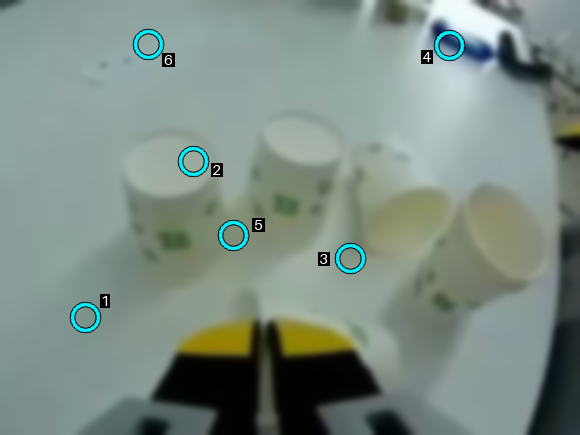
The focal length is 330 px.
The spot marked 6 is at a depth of 41 cm.
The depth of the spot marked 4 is 64 cm.
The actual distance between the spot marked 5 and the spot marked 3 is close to 9 cm.
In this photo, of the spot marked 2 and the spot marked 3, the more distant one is the spot marked 3.
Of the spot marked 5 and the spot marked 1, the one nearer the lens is the spot marked 1.
